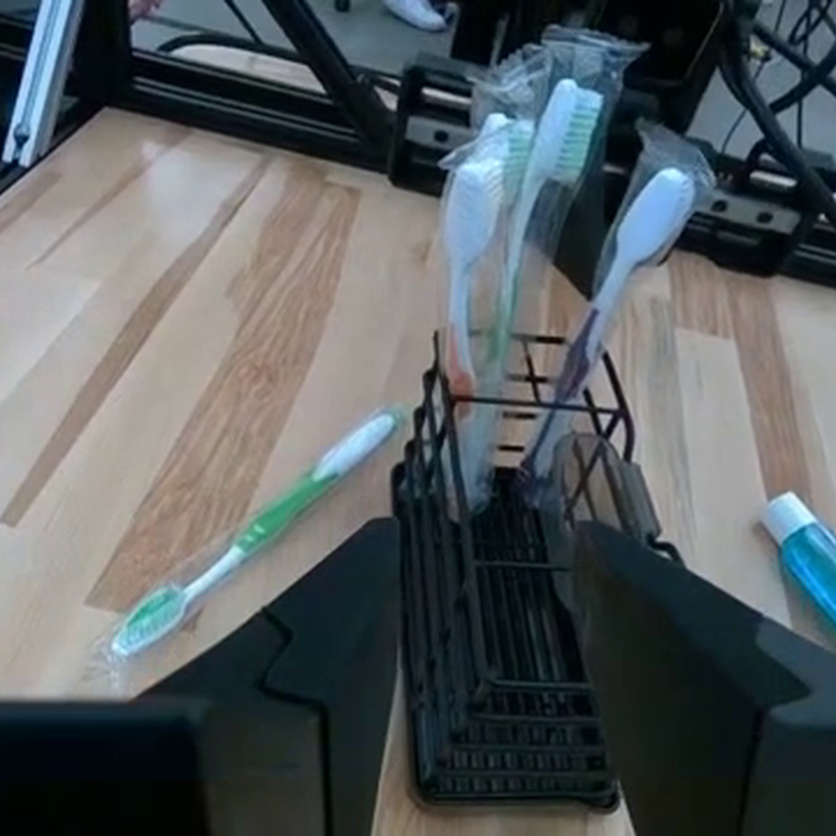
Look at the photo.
### Compared with the jaws, is the holder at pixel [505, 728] on the left or the right?
Right

### Do I correct left or right to get aligned with the toothbrush at pixel [154, 616]?
Left

### Distance the end effector must still advance to come level with the toothbrush at pixel [154, 616]?
16.1 centimeters

### What forward advance puts the fingertips level with the holder?
13.2 centimeters

